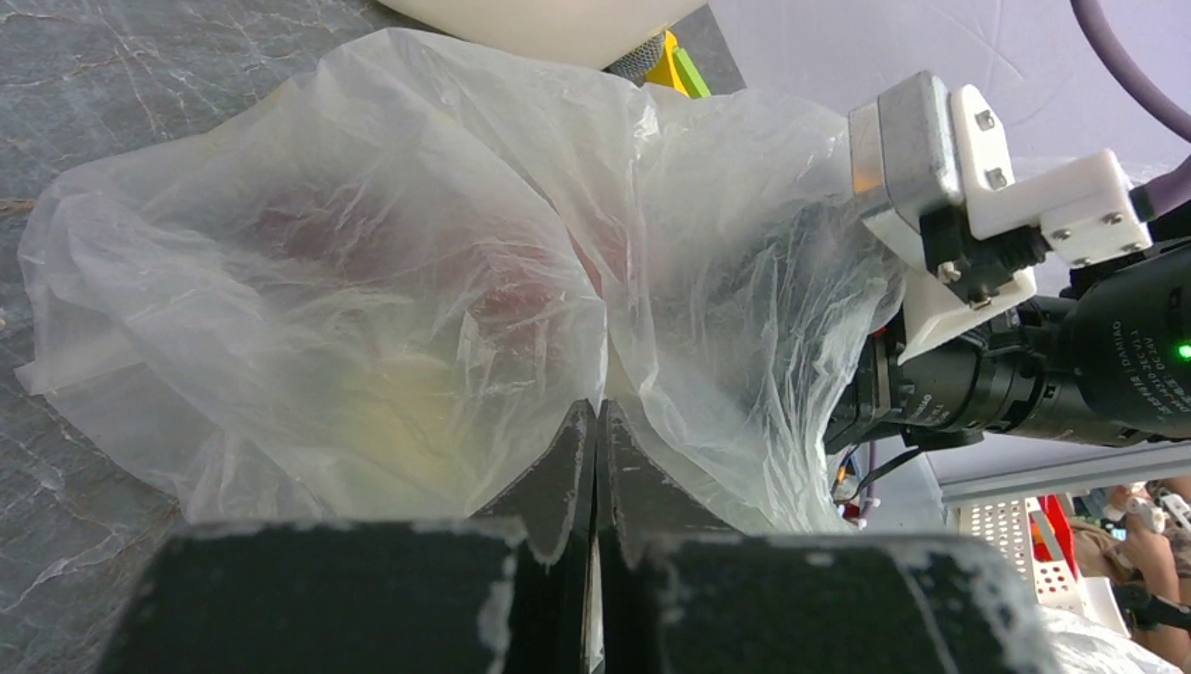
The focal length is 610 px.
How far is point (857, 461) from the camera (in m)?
0.570
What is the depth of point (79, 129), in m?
0.183
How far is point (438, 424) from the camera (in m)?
0.177
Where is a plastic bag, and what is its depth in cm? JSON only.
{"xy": [336, 281], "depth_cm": 18.6}
